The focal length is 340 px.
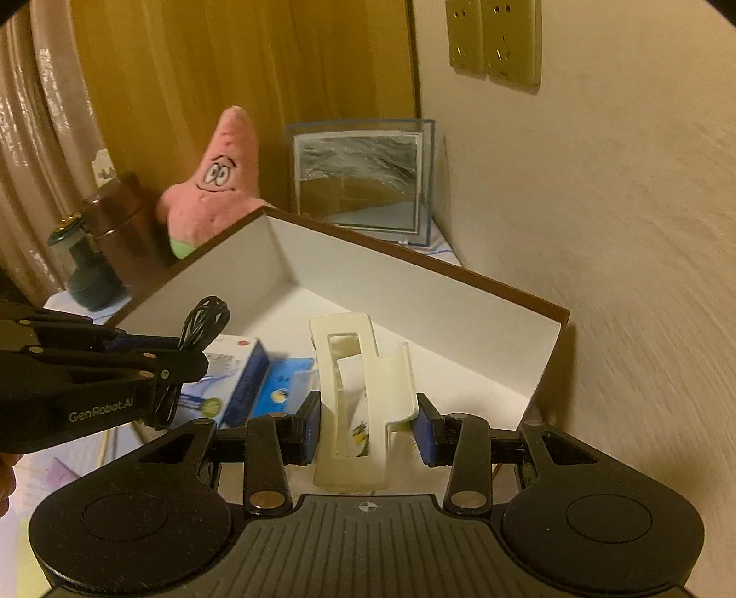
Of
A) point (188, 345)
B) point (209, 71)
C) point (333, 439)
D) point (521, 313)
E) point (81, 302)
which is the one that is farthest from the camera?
point (81, 302)

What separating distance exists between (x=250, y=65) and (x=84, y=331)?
425 mm

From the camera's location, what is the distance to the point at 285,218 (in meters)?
0.36

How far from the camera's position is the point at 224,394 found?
0.29 meters

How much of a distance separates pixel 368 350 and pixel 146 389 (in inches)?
3.75

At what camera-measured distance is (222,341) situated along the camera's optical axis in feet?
1.11

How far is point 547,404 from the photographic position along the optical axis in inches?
10.87

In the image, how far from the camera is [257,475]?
0.213 ft

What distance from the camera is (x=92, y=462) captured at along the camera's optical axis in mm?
286

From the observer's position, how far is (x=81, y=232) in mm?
402

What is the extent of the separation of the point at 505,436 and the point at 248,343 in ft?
0.96

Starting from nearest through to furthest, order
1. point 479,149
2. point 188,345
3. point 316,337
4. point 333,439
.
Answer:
point 333,439
point 316,337
point 188,345
point 479,149

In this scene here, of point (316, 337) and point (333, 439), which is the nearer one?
point (333, 439)

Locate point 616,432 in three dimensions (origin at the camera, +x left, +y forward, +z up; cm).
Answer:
(-16.8, 17.7, -7.6)

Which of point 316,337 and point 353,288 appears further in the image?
point 353,288

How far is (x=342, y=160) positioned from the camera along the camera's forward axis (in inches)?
17.21

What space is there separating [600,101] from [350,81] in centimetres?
38.7

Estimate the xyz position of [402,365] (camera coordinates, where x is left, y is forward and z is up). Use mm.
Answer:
(-14, 133, -18)

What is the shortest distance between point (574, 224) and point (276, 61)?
43.3cm

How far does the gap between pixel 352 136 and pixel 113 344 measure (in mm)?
390

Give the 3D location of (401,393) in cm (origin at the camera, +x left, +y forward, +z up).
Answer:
(-1.3, 12.8, -2.8)

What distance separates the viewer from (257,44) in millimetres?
345

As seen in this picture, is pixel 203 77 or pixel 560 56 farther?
pixel 203 77
